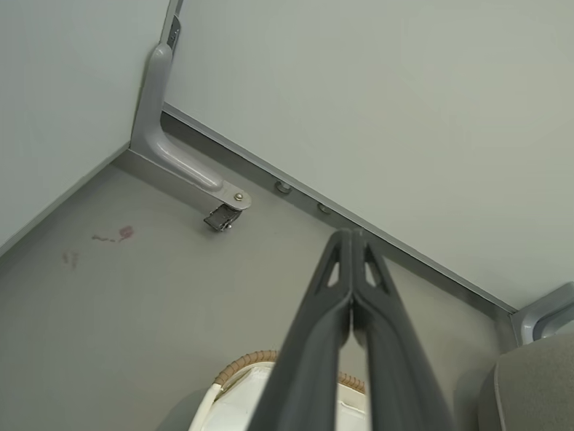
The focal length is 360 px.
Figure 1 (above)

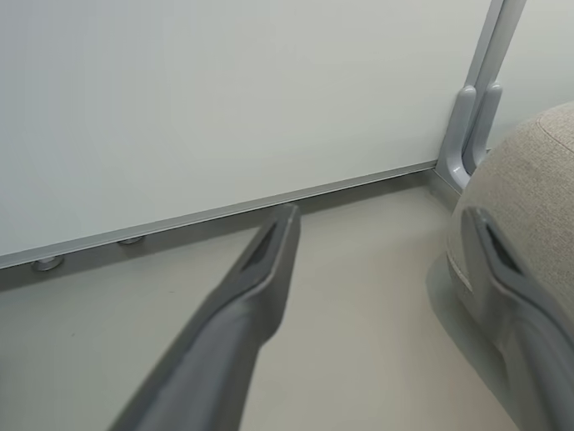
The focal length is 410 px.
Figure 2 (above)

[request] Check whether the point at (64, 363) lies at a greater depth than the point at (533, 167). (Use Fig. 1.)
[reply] No
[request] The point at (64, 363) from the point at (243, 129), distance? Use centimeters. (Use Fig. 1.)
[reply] 44.9 centimetres
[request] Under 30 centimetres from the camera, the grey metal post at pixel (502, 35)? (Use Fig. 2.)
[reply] No
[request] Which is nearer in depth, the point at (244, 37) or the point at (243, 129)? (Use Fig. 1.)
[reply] The point at (244, 37)
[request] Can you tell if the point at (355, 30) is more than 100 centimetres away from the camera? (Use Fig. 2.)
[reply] No
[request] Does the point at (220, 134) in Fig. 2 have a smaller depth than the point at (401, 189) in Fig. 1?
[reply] Yes
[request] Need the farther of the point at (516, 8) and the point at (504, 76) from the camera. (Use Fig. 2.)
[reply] The point at (504, 76)
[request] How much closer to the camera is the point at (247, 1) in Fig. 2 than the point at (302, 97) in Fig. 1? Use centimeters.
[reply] 15.6 centimetres
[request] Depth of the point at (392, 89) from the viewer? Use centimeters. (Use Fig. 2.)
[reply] 60.5 centimetres
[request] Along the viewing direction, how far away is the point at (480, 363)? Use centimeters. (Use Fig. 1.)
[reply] 74.2 centimetres
